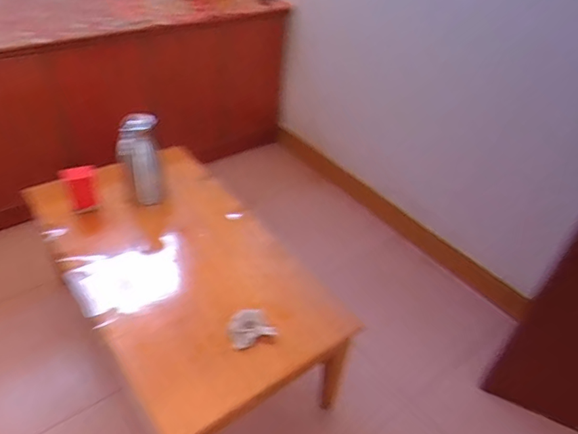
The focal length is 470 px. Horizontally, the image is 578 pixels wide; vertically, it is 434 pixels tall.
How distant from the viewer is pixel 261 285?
1.322 m

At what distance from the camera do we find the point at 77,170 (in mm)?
1584

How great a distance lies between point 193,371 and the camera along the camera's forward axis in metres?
1.184

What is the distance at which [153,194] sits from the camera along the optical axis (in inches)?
64.01

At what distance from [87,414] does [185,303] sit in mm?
384

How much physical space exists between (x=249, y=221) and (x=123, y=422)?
692mm

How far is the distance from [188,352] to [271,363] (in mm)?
218

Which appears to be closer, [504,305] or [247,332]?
[247,332]

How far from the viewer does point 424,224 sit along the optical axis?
2280 millimetres

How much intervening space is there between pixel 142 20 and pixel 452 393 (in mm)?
1938

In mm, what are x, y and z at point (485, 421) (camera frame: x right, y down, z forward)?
(659, 687, 1563)

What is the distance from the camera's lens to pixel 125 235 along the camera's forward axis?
5.406 feet

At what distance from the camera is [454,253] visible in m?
2.160

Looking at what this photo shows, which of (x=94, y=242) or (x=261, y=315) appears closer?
(x=261, y=315)

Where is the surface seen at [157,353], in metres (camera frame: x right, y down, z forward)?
(-0.333, 0.346, 1.182)

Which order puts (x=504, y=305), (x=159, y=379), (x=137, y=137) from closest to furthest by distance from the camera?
(x=159, y=379) → (x=137, y=137) → (x=504, y=305)

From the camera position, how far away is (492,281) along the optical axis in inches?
80.53

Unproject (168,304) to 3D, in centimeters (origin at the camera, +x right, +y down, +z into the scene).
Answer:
(-33.4, 24.3, 128.9)

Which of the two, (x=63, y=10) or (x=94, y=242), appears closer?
(x=94, y=242)

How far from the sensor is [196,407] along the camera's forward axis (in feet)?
3.749

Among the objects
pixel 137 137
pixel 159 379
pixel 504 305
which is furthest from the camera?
pixel 504 305

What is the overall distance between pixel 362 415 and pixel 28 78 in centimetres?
200.6

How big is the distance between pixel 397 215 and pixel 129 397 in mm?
1588
